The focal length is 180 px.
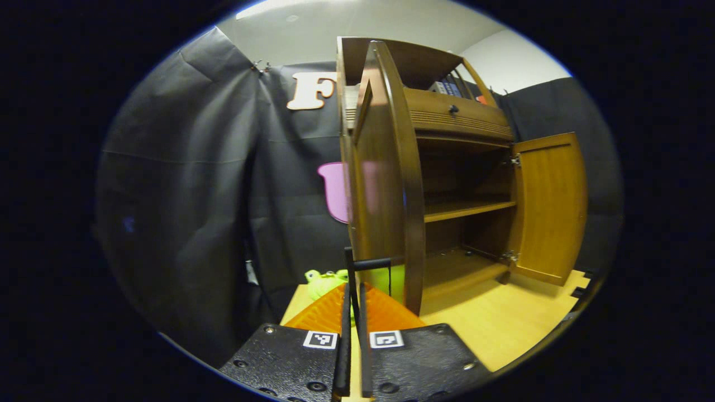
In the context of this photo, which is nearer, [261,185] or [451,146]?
[451,146]

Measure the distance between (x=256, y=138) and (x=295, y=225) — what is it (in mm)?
430

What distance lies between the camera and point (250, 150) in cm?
53.1

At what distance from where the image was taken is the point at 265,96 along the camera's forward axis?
24.70 inches

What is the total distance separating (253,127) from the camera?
545 mm

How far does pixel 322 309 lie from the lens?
92 mm

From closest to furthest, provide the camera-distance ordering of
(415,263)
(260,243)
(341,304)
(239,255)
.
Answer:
(341,304), (415,263), (239,255), (260,243)

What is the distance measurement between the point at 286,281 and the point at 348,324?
720 millimetres

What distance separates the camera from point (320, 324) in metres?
0.074

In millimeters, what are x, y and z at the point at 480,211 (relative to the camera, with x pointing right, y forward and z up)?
(318, 377, -22)

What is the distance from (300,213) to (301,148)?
30.6 cm

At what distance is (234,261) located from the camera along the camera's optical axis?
0.414m

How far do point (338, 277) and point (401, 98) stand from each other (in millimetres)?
490

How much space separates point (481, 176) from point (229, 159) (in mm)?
911

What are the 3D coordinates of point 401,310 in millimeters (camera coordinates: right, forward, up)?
(27, 88, -73)

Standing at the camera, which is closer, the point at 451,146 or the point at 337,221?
the point at 451,146

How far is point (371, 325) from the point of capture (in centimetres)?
7.4

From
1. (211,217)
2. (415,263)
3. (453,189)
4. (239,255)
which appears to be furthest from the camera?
(453,189)

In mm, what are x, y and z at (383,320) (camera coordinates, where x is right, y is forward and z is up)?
(15, 79, -73)

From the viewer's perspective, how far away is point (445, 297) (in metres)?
0.468

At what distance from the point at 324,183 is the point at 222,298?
608 millimetres

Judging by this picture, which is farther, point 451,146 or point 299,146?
point 299,146

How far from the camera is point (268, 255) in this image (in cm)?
60.5
